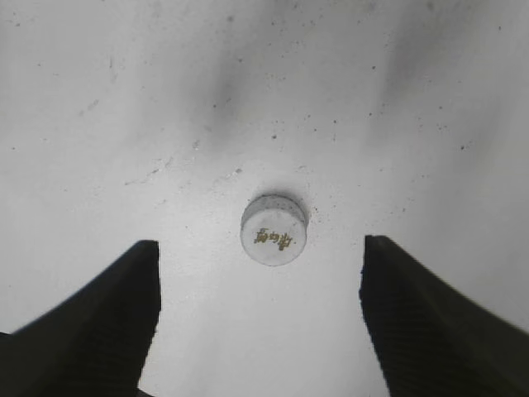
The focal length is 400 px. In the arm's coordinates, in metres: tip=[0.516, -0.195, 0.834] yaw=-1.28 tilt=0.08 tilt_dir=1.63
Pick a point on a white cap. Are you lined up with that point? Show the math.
White cap: pixel (274, 222)
Going straight down, the gripper lands at: (269, 198)
Offset right in the image ≈ 0.002 m
Offset up in the image ≈ -0.008 m
Image right, in the arm's axes = (cos(yaw), sin(yaw)) = (cos(-1.28), sin(-1.28)) = (0.287, -0.958)
Image up, in the arm's axes = (-sin(yaw), cos(yaw)) = (0.958, 0.287)
Move = offset right × image right + offset up × image up = 0.002 × (0.287, -0.958) + (-0.008) × (0.958, 0.287) = (-0.007, -0.004) m
Goal = tip + move = (0.516, -0.195) + (-0.007, -0.004) = (0.509, -0.199) m
Length of the move = √((-0.007)² + (-0.004)²) = 0.008 m
Lined up (within 0.02 m)? 0.008 < 0.02, so yes
